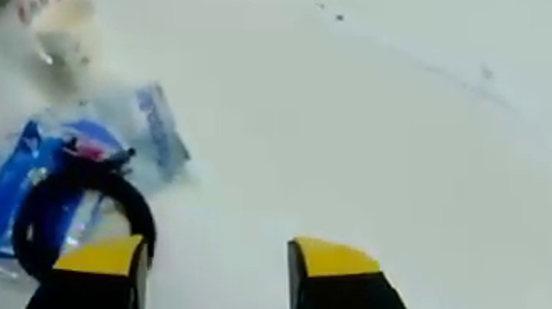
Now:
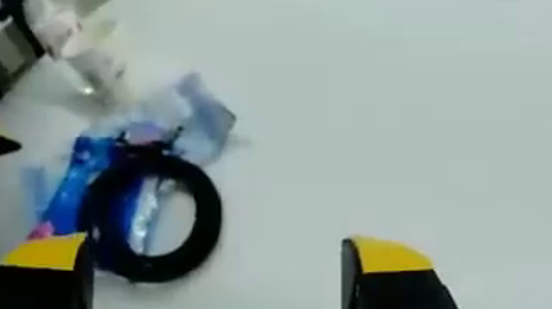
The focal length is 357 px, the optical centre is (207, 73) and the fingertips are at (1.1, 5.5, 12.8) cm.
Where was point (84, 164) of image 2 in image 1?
[30, 152]
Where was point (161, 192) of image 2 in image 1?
[99, 209]
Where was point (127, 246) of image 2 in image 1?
[59, 254]
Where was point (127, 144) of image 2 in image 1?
[76, 153]
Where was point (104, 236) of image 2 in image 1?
[38, 238]
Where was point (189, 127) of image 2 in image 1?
[141, 151]
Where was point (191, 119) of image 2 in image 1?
[145, 139]
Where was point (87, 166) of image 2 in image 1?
[33, 156]
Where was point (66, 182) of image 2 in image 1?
[9, 165]
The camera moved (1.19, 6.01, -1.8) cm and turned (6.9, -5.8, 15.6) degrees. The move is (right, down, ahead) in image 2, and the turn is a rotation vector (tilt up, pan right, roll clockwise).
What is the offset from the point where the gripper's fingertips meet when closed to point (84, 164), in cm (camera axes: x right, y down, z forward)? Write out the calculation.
Match in image 1: (30, 152)
Lens distortion: too large to triangulate
Depth by eye ≈ 31.2 cm
Right of the camera ≈ -11.5 cm
Down from the camera ≈ 8.5 cm
Offset = (right, down, depth) - fingertips = (-11.5, 8.5, 31.2) - (1.1, 5.5, 12.8) = (-12.6, 3.0, 18.4) cm
Would the fingertips close on that exact spot? no
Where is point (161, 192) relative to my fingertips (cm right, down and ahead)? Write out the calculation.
Match in image 1: (99, 209)
Lens distortion: too large to triangulate
Depth by eye ≈ 27.0 cm
Right of the camera ≈ -3.7 cm
Down from the camera ≈ 9.4 cm
Offset = (right, down, depth) - fingertips = (-3.7, 9.4, 27.0) - (1.1, 5.5, 12.8) = (-4.8, 3.9, 14.2) cm
Would the fingertips close on that exact spot? no
